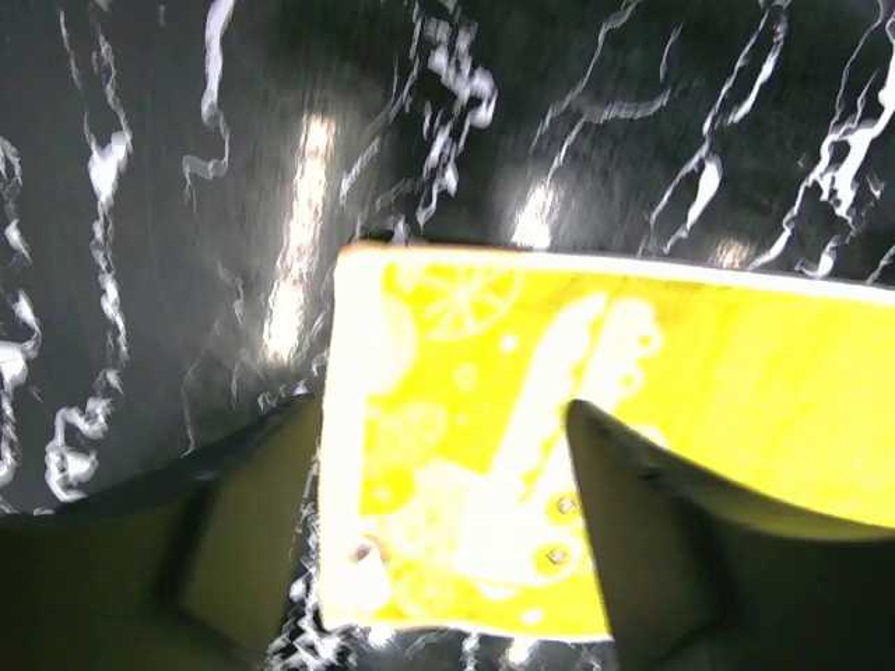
- How far is it from the fingertips to the yellow towel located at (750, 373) in centimeters? Just the number.
= 18.2
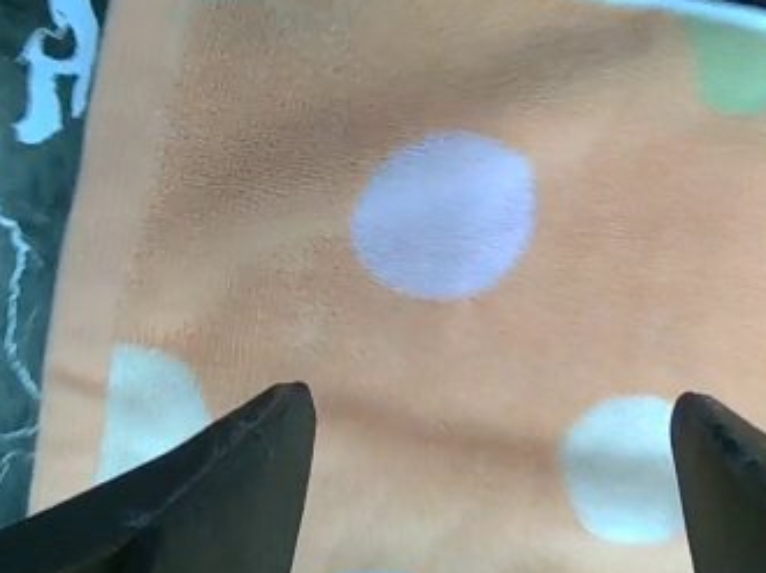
- How far is it from the fingertips to the towel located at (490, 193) in centimeters? Just the number.
= 8.2
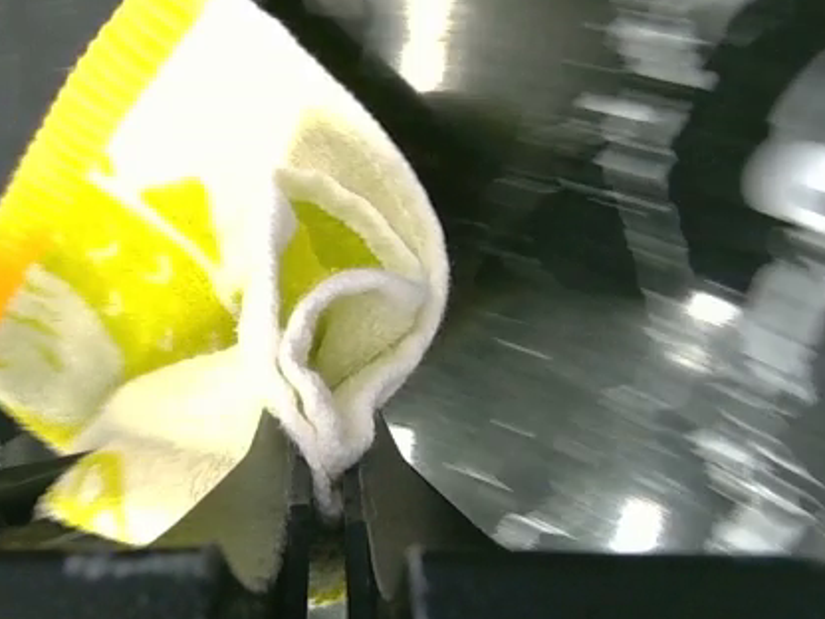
- How far is it from the fingertips to the towel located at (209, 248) in centimeters? Just the number.
= 5.7
